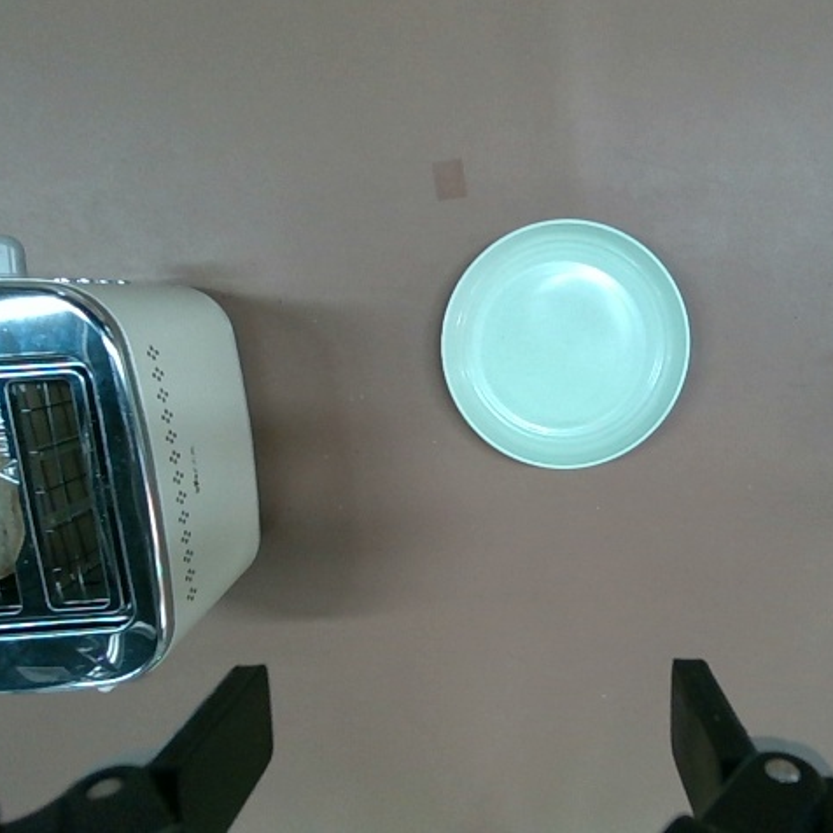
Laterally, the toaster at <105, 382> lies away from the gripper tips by 0.222 m left.
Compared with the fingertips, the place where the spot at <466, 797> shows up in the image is lower.
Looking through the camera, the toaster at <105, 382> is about 0.379 m away.
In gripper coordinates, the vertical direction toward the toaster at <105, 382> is up.
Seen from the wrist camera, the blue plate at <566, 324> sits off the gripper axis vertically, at 0.106 m up.
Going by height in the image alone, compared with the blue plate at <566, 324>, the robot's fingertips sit lower.
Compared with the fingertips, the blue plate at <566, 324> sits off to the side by 0.049 m right.
